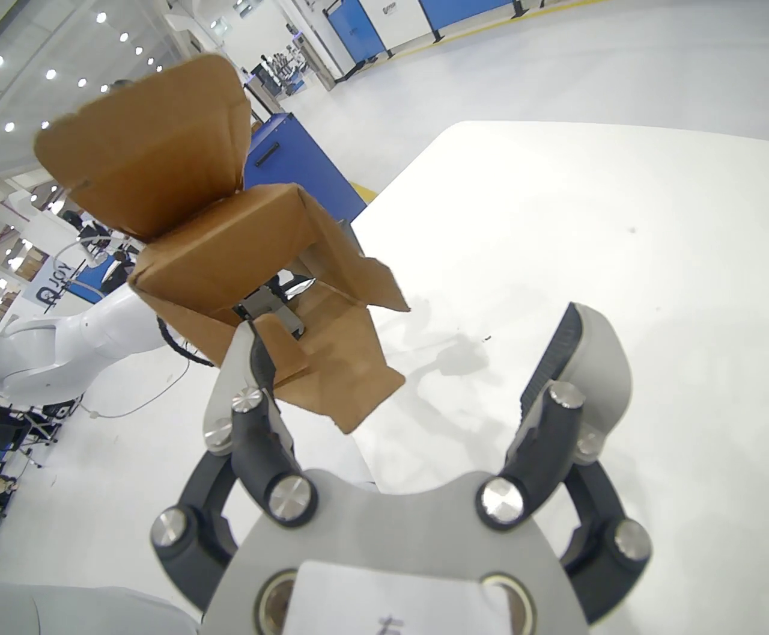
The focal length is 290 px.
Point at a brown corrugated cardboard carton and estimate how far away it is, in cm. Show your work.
Location: (153, 157)
Edge pixels: (117, 92), (367, 415)
Apparent size = √((367 − 117)² + (415 − 92)²) = 408 px
Physical size ≈ 16.2 cm
Depth = focal length × physical size ÷ apparent size = 290 × 16.2 ÷ 408 = 11.5 cm
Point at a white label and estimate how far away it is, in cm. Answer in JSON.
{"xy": [332, 598], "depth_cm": 4.4}
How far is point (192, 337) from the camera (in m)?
0.126
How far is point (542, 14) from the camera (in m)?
2.694
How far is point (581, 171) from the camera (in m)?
0.416
